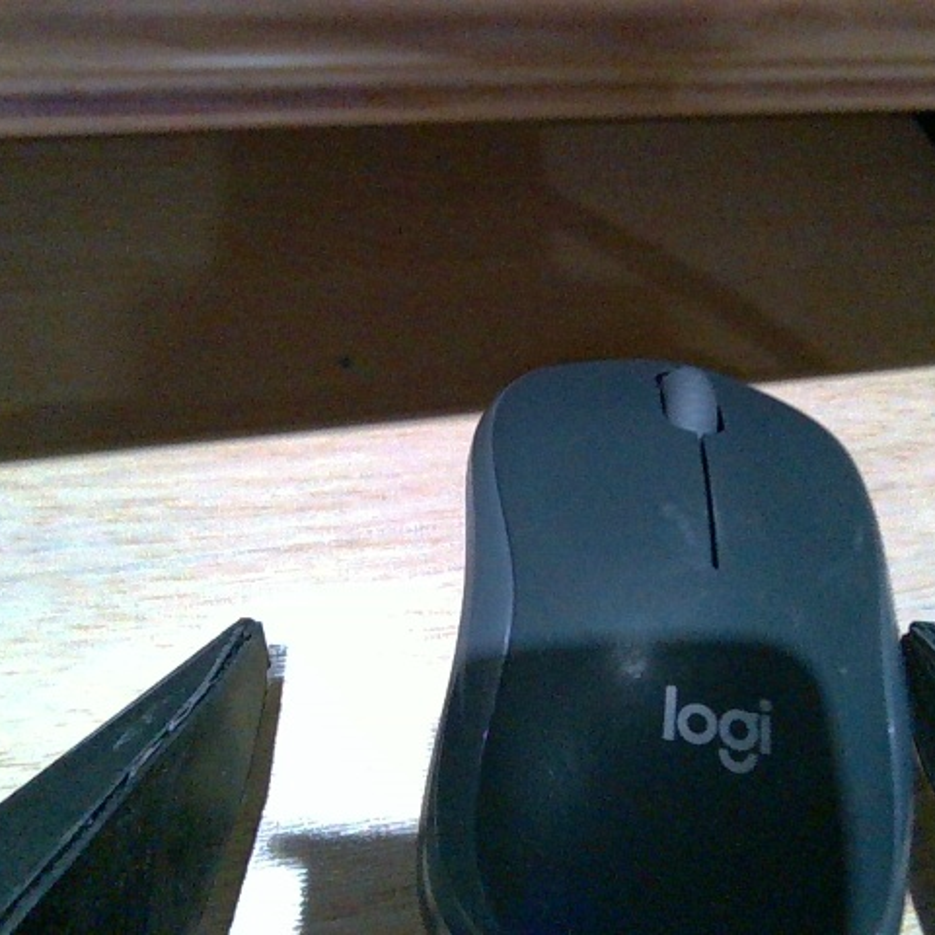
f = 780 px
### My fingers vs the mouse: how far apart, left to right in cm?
Right: 1.0 cm.

